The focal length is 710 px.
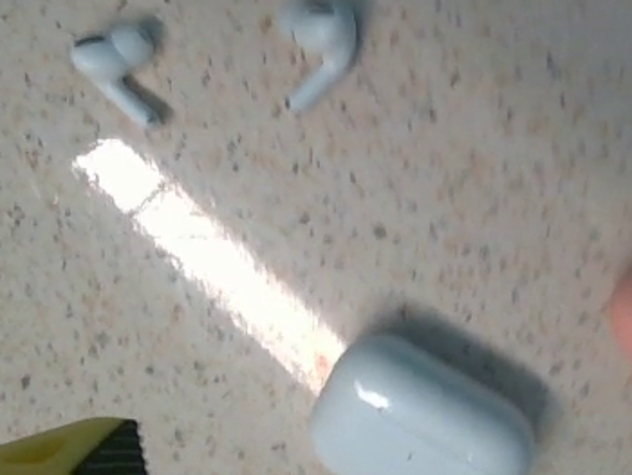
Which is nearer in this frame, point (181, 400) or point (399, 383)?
point (399, 383)

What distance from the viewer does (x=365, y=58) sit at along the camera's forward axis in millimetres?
196

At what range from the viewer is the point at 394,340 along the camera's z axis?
7.88 inches

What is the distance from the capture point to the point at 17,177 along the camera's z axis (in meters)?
0.240

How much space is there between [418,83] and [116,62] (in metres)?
0.088

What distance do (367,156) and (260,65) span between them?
0.135 ft

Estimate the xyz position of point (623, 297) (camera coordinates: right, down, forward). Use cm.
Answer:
(7.8, 1.5, 17.3)

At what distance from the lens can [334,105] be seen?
201mm

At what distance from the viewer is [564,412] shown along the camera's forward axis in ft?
0.647

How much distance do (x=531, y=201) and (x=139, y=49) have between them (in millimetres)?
121

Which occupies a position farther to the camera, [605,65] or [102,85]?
[102,85]

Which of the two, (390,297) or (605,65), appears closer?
(605,65)

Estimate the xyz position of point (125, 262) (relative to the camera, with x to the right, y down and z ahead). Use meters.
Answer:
(-0.060, 0.008, 0.233)

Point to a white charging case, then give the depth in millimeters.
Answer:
(419, 430), 190 millimeters

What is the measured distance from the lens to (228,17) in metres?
0.206

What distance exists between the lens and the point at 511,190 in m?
0.190

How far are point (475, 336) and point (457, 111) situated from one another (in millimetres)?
64

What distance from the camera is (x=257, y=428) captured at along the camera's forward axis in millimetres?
230
